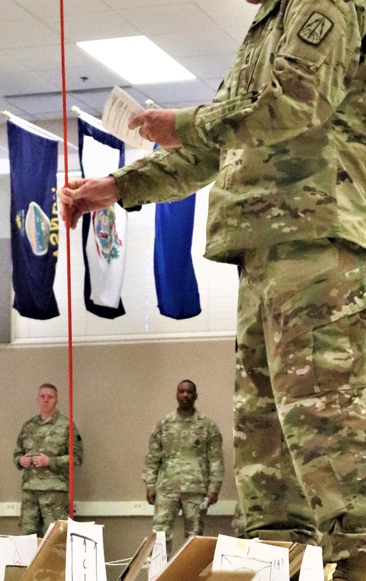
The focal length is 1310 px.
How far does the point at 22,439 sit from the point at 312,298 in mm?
9771

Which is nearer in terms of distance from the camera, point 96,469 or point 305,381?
point 305,381

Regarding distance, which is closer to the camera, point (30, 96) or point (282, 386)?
point (282, 386)

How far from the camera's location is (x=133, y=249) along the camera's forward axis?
40.8ft

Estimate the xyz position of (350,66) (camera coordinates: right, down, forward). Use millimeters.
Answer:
(348, -465, 2786)

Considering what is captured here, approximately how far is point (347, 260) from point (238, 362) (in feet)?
1.08

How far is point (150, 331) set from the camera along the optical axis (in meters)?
12.4

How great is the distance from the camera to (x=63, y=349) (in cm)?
1249

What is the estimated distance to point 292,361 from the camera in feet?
8.67

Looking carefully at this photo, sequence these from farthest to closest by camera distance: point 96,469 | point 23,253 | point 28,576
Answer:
point 96,469
point 23,253
point 28,576

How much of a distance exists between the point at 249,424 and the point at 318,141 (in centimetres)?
62

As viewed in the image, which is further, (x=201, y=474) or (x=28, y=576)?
(x=201, y=474)

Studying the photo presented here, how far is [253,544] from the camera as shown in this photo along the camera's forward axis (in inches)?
84.8

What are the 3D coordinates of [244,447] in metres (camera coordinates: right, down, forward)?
(0.14, 0.34, 2.85)

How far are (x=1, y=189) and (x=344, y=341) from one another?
35.2 feet

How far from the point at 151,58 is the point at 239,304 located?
8.23 meters

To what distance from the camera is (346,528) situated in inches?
101

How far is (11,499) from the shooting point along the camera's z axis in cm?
1256

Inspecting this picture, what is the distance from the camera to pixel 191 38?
1039 centimetres

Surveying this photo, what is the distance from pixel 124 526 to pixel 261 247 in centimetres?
976

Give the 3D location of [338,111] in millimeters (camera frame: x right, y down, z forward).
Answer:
(330, -378, 2840)

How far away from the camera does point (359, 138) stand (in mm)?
2848

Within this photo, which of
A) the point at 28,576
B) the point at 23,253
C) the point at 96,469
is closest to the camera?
the point at 28,576
